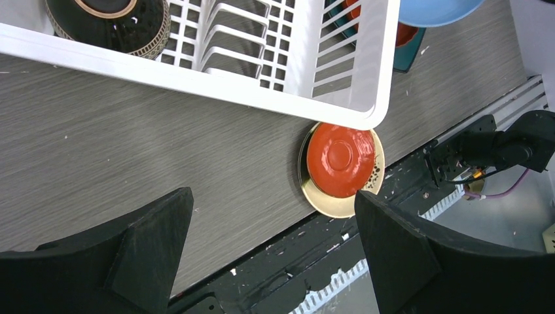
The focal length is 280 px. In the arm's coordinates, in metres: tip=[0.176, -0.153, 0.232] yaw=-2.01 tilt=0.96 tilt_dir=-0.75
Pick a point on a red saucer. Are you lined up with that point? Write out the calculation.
Red saucer: at (341, 154)
Going straight down, the gripper lands at: (205, 176)
Error right in the image ≈ 0.193 m
Error up in the image ≈ 0.029 m
Image right, in the arm's axes = (cos(yaw), sin(yaw)) = (cos(-2.01), sin(-2.01)) = (-0.425, -0.905)
Image up, in the arm's axes = (-sin(yaw), cos(yaw)) = (0.905, -0.425)
Move = error right × image right + error up × image up = 0.193 × (-0.425, -0.905) + 0.029 × (0.905, -0.425) = (-0.056, -0.187) m
Goal = tip + move = (0.176, -0.153) + (-0.056, -0.187) = (0.120, -0.340) m
Distance to move = √((-0.056)² + (-0.187)²) = 0.195 m
Lined up (within 0.02 m)? 0.195 ≥ 0.02, so no
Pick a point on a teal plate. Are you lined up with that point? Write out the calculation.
Teal plate: at (407, 52)
Going straight down, the gripper lands at: (205, 176)
Error right in the image ≈ 0.309 m
Error up in the image ≈ 0.193 m
Image right, in the arm's axes = (cos(yaw), sin(yaw)) = (cos(-2.01), sin(-2.01)) = (-0.425, -0.905)
Image up, in the arm's axes = (-sin(yaw), cos(yaw)) = (0.905, -0.425)
Move = error right × image right + error up × image up = 0.309 × (-0.425, -0.905) + 0.193 × (0.905, -0.425) = (0.043, -0.362) m
Goal = tip + move = (0.176, -0.153) + (0.043, -0.362) = (0.219, -0.515) m
Distance to move = √(0.043² + (-0.362)²) = 0.365 m
Lined up (within 0.02 m)? 0.365 ≥ 0.02, so no
